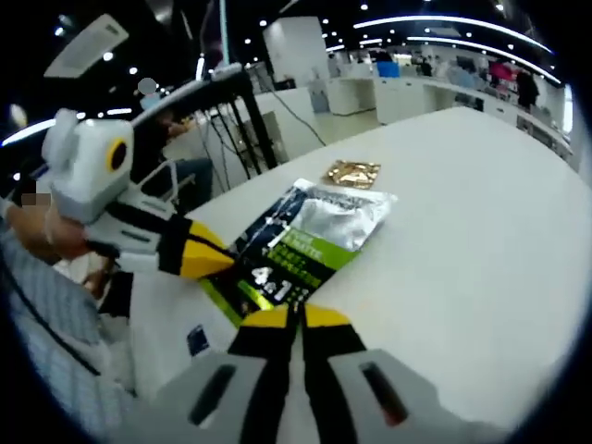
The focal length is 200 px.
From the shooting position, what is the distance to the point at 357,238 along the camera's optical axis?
153 millimetres

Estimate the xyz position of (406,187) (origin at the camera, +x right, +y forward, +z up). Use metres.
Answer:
(0.131, 0.205, 0.040)

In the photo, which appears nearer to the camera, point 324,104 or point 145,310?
point 145,310

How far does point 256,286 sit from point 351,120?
312.7 cm

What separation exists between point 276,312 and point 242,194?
18.8cm

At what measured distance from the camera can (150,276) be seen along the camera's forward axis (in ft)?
0.585

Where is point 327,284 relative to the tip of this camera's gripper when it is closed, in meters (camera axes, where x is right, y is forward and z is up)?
(0.012, 0.013, 0.007)

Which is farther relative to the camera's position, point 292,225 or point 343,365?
point 292,225

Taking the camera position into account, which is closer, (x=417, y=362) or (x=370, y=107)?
(x=417, y=362)

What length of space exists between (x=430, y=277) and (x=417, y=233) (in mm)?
48

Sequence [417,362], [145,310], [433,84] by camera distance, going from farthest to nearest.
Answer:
[433,84], [145,310], [417,362]

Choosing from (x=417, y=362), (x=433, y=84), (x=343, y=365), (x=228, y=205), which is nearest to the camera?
(x=343, y=365)

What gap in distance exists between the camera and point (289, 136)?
1.698 metres

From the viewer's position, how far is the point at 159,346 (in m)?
0.112

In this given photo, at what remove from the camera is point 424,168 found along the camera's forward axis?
0.736 feet

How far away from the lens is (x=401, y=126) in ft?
1.122

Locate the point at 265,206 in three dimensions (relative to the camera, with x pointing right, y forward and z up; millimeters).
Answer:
(-37, 223, 16)

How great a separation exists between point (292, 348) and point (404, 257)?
112mm

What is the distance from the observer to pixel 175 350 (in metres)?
0.110

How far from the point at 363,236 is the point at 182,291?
17.5 centimetres

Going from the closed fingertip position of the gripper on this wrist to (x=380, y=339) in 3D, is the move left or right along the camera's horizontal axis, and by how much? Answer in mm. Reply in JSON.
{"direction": "right", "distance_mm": 43}

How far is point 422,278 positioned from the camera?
0.408 ft

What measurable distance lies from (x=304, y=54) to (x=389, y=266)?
4.201 meters

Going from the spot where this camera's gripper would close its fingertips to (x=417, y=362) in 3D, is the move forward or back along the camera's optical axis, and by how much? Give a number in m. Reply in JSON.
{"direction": "back", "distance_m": 0.047}

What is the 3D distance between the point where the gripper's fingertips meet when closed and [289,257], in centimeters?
4.3

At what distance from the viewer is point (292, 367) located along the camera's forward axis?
9.5 centimetres

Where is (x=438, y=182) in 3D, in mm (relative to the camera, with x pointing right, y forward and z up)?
(184, 200, 49)
